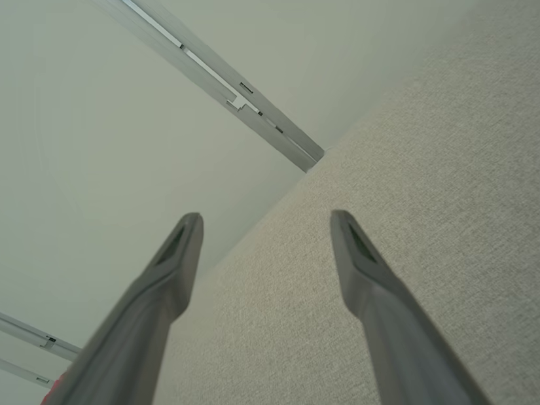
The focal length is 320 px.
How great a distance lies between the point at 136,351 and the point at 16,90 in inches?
34.15

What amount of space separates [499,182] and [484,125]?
0.06m

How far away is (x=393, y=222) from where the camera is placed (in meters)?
0.28

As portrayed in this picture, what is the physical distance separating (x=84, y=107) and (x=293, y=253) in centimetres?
62.7

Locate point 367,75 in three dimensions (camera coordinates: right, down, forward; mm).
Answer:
(218, -283, 723)

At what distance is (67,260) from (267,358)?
83.7cm

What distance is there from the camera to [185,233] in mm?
99

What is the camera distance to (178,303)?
0.09 meters

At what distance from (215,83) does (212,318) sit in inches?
19.83

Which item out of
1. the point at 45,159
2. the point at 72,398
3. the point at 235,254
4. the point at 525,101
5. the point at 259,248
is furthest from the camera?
the point at 45,159

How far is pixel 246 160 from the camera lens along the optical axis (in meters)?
0.80

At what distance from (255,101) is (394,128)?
17.05 inches

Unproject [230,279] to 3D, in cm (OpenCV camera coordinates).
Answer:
(-5.6, 11.1, 47.1)

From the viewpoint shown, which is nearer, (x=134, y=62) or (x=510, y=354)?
(x=510, y=354)

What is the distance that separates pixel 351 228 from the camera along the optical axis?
100 millimetres

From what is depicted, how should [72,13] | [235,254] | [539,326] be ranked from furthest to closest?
1. [72,13]
2. [235,254]
3. [539,326]

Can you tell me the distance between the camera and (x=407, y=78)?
437 mm

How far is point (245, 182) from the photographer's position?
2.701 ft

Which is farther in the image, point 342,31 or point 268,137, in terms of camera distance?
point 268,137

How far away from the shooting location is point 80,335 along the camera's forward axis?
104.3 cm

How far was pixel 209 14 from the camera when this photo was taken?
65.0 cm

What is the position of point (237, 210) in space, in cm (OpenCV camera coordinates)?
(-8.3, 2.1, 85.8)

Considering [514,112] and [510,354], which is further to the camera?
[514,112]
